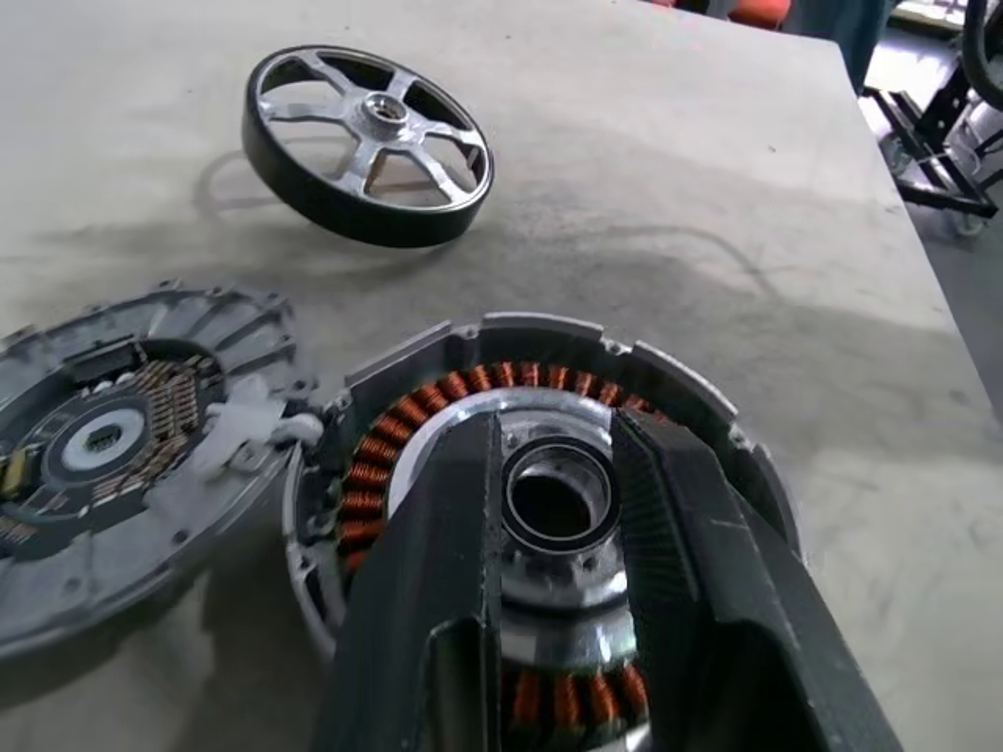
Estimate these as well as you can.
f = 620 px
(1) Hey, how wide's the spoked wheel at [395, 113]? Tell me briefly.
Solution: I'd say 3.2 inches.
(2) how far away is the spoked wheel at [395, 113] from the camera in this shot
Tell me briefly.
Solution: Somewhere near 8.2 inches.
